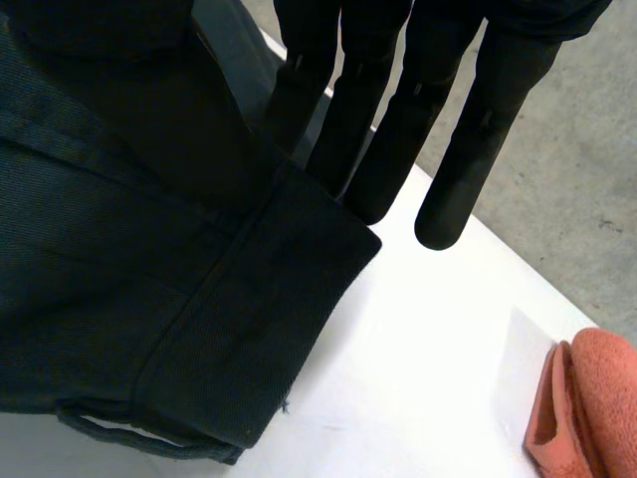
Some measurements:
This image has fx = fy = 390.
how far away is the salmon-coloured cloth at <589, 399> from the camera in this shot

28cm

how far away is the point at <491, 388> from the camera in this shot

28cm

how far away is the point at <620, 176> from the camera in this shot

49cm

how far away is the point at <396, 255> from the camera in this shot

35cm

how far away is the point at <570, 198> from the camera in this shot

52cm

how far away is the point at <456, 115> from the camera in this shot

56cm

